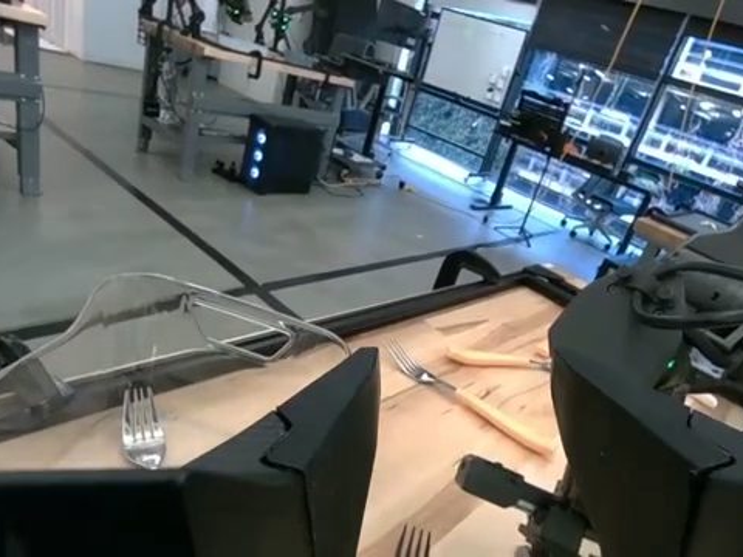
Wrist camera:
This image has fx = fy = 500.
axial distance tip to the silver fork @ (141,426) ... 18.9 cm
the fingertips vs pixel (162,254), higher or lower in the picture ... lower
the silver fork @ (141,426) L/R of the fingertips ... left
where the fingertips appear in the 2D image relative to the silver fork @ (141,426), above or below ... above
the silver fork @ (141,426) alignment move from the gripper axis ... left: 20.1 cm, down: 15.2 cm
